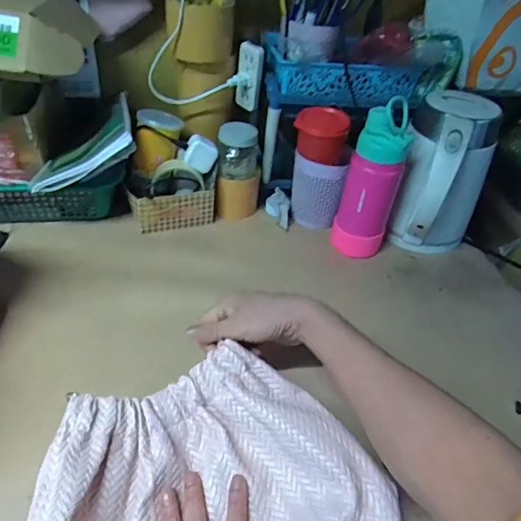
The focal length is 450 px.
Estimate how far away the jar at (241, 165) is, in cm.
71.6
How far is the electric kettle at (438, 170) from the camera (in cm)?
65.8
